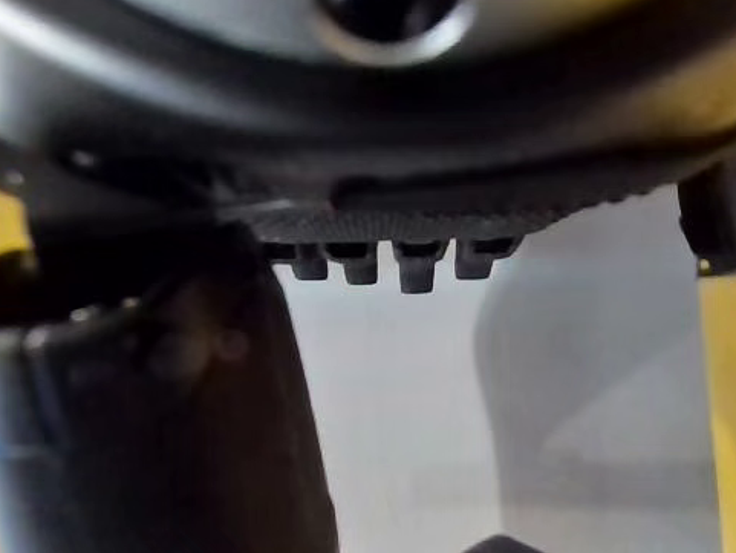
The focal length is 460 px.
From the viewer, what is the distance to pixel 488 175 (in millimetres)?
62

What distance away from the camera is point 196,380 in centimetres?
5.1

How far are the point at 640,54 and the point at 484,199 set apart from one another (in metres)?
0.02

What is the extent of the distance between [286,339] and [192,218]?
0.069 ft

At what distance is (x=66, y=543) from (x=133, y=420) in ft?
0.06

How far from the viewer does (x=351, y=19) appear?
52mm

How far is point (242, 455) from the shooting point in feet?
0.18

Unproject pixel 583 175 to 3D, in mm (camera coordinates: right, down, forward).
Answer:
(29, -13, 64)

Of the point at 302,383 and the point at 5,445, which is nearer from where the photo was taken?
the point at 5,445

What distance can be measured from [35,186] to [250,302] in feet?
0.10

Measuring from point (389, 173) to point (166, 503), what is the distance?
4.9cm

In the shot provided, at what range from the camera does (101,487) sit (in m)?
0.05

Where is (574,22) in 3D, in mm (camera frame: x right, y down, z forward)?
(22, -28, 54)

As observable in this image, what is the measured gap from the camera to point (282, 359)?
62mm

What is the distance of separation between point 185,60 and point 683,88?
59 millimetres

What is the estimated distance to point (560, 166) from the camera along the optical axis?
6.3 centimetres

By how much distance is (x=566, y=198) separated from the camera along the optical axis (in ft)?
0.22

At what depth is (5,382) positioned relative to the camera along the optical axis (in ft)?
0.15

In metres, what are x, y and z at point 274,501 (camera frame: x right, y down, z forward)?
(-0.012, 0.030, 0.058)
